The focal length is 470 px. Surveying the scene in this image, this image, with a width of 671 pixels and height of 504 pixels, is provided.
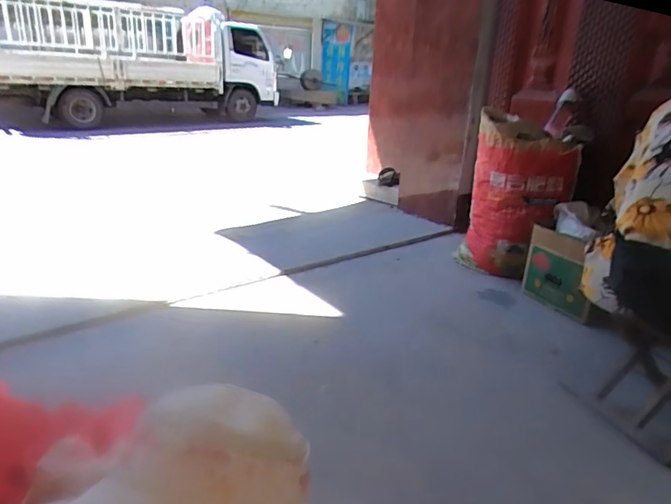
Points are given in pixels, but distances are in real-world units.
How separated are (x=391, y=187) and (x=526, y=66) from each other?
1097 millimetres

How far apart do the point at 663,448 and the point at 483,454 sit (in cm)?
36.7

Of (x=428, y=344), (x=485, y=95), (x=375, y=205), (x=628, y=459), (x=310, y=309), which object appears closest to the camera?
(x=628, y=459)

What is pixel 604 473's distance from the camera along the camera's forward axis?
39.20 inches

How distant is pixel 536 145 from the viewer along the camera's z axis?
1687 millimetres

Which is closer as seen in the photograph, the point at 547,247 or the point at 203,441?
the point at 203,441

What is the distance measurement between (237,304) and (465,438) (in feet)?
3.027

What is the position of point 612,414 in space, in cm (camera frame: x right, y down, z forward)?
(64.1, 37.7, 109.3)

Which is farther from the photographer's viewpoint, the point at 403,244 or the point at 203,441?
the point at 403,244

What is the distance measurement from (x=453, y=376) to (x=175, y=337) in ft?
2.968

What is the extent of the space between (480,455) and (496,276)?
3.089 ft

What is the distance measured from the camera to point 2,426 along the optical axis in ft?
2.539

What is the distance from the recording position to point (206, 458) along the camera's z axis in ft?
1.230

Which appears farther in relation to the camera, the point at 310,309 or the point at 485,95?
the point at 485,95

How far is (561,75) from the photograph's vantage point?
1.846 meters

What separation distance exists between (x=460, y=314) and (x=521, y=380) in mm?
424

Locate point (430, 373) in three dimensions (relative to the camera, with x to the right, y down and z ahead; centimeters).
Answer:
(26.3, 33.5, 130.3)

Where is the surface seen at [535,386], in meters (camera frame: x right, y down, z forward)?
(0.533, 0.358, 1.258)

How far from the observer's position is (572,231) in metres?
1.557

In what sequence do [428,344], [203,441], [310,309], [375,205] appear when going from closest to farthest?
[203,441], [428,344], [310,309], [375,205]

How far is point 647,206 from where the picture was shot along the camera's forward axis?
3.160 feet

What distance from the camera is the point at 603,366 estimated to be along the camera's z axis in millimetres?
1236

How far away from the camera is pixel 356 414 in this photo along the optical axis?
1.174 m
